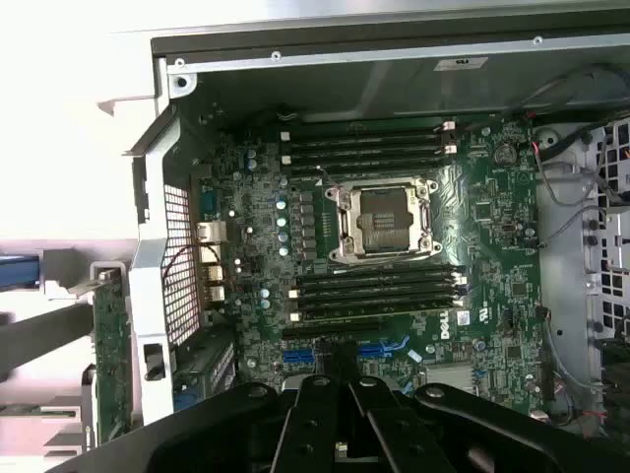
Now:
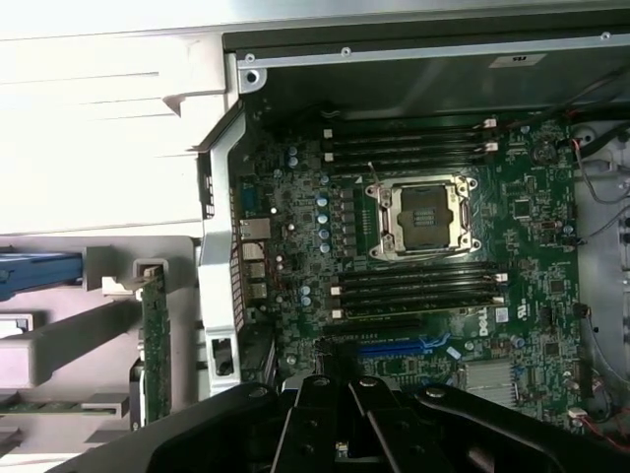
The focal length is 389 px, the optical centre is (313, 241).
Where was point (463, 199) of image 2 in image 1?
[423, 202]
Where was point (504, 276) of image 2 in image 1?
[464, 279]
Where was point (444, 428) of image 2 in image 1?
on the gripper
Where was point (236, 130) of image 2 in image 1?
[171, 135]
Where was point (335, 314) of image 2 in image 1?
[293, 317]
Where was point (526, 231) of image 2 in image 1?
[487, 233]
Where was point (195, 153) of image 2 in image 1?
[130, 157]
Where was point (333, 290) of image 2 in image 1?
[291, 293]
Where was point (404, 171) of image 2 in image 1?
[364, 174]
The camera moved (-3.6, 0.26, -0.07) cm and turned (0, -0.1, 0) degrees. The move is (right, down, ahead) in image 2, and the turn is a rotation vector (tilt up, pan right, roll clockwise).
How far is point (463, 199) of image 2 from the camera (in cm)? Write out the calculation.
Same point in image 1: (423, 202)
Lens distortion: small
With the camera's turn undone = (423, 202) rotated by (0, 0.1, 0) degrees = (424, 202)
Parallax in x = 424 - 463 = -39 px
Pixels from centre = 424 - 313 = 111 px
Depth = (focal length * move right - pixels from centre * move ahead) / parallax = (389 * (-3.6) - 111 * (-0.07)) / (-39) = (-1400.4 - (-7.77)) / (-39) = -1392.63 / (-39) = 35.7 cm
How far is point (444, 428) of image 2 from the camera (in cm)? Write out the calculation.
Same point in image 1: it moves with the camera, so can't triangulate
Depth by eye ~ 9.7 cm
